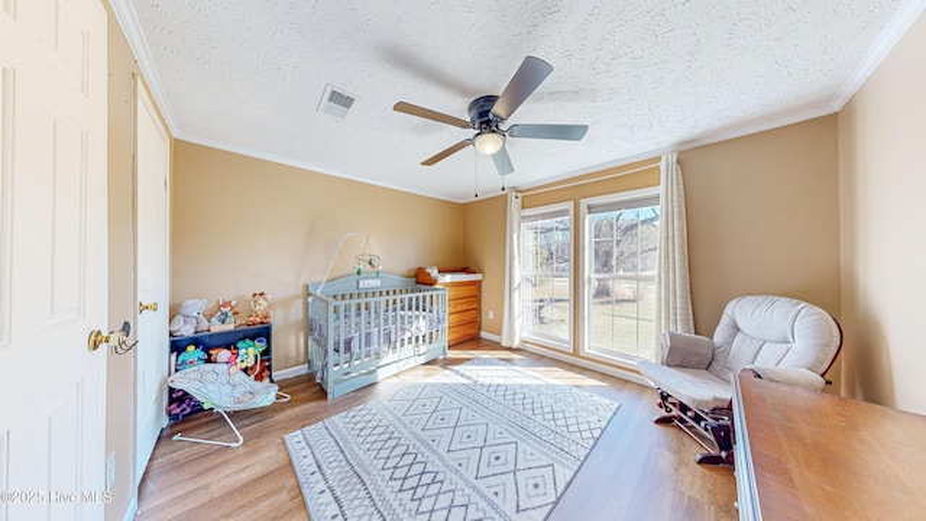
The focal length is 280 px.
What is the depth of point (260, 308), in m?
2.60
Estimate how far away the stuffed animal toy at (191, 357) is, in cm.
220.7
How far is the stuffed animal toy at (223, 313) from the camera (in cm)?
238.3
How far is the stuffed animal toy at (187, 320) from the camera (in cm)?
220.5
